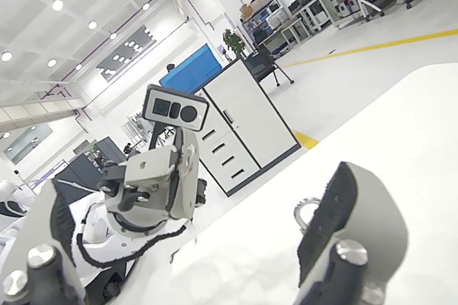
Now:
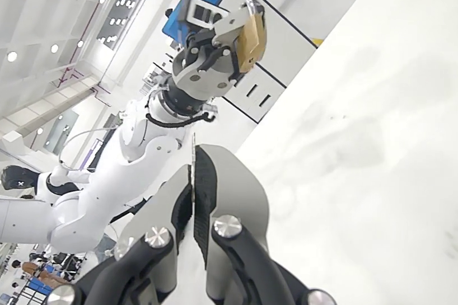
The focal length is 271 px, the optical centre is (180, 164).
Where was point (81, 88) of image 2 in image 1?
[64, 106]
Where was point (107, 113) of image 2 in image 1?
[82, 138]
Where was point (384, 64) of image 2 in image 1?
hidden
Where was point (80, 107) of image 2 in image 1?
[56, 124]
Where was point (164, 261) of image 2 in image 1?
moved
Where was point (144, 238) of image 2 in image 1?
moved
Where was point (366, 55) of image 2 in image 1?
hidden
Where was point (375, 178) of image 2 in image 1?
out of view
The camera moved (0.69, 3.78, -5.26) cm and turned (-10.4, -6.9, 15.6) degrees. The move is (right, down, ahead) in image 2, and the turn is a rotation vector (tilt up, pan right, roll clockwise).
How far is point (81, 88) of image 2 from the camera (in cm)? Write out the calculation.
Same point in image 1: (64, 106)
Lens distortion: small
Corrected for the turn = (64, 106) rotated by (10.4, 6.9, -15.6) degrees = (79, 86)
Parallax in x = 79 - 81 = -2 px, too small to triangulate
Estimated depth ≈ 588.1 cm
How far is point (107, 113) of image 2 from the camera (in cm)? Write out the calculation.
Same point in image 1: (82, 138)
Lens distortion: small
Corrected for the turn = (82, 138) rotated by (10.4, 6.9, -15.6) degrees = (105, 113)
Parallax in x = 105 - 107 = -2 px, too small to triangulate
Estimated depth ≈ 570.9 cm
